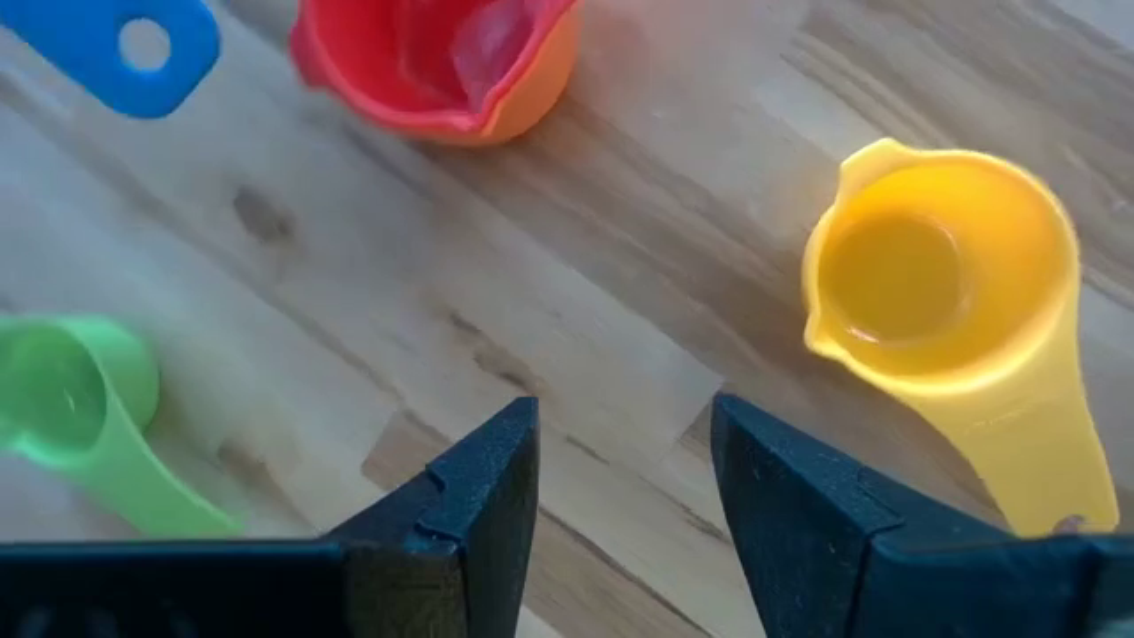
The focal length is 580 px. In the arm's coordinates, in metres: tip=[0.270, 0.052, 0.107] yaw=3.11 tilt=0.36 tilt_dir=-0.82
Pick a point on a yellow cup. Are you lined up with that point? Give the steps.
Yellow cup: at (943, 247)
Going straight down, the gripper lands at: (682, 335)
Error right in the image ~ 0.089 m
Error up in the image ~ 0.034 m
Image right, in the arm's axes = (cos(yaw), sin(yaw)) = (cos(3.11), sin(3.11)) = (-1.000, 0.032)
Image up, in the arm's axes = (-sin(yaw), cos(yaw)) = (-0.032, -1.000)
Move = error right * image right + error up * image up = 0.089 * (-1.000, 0.032) + 0.034 * (-0.032, -1.000) = (-0.090, -0.031) m
New position = tip + move = (0.270, 0.052) + (-0.090, -0.031) = (0.180, 0.021) m
Distance to move = sqrt((-0.090)**2 + (-0.031)**2) = 0.095 m
Lined up (within 0.02 m)? 0.095 >= 0.02, so no
